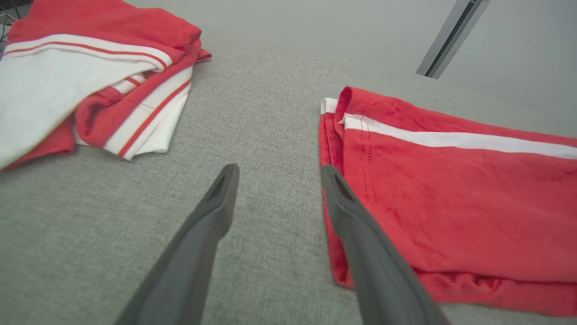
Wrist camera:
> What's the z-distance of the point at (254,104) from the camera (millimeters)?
203 millimeters.
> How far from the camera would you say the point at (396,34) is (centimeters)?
57.0 centimeters.
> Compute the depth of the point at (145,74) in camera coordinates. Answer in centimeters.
17.2 centimeters.
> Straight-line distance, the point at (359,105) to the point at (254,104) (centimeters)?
9.3 centimeters.
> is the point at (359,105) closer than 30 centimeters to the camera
Yes.
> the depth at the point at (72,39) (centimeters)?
17.4 centimeters.
